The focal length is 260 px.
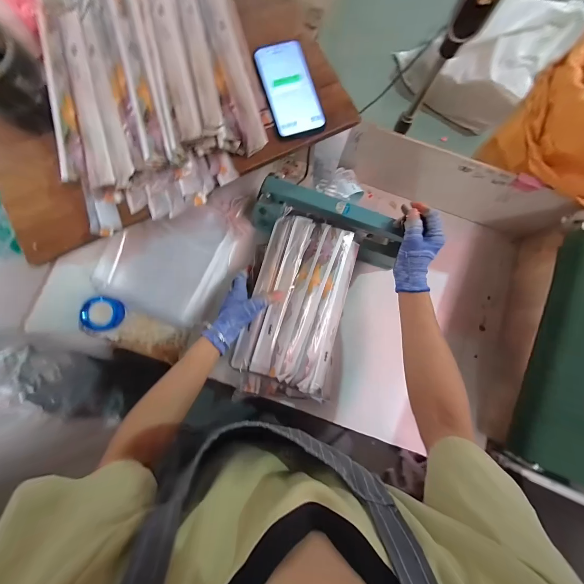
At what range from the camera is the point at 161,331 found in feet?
1.68

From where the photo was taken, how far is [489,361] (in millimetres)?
518

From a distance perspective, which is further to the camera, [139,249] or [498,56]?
[498,56]

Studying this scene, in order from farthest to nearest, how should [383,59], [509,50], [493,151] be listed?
[383,59] > [509,50] > [493,151]

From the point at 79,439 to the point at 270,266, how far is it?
1.940ft

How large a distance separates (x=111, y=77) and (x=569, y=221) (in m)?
0.75

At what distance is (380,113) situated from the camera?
1.22 meters

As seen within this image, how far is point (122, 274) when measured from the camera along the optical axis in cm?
51.0

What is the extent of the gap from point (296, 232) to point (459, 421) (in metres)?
0.35

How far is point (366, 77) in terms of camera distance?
1286 mm

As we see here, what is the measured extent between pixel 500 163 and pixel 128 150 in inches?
27.49

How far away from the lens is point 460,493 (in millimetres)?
240

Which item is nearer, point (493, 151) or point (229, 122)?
point (229, 122)

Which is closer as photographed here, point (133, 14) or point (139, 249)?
point (133, 14)

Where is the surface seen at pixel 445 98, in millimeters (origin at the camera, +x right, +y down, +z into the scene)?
(654, -826, 1099)

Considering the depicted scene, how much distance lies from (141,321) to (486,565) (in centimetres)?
55.8

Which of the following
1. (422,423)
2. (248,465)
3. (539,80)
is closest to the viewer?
(248,465)

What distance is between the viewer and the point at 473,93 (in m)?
1.02

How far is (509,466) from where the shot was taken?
0.37m

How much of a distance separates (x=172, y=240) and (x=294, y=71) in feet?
1.21

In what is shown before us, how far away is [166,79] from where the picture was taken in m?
0.37

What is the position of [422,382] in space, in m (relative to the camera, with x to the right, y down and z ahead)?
(0.181, 0.125, 0.357)

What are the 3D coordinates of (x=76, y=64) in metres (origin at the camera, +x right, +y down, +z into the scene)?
(-0.299, -0.317, 0.358)
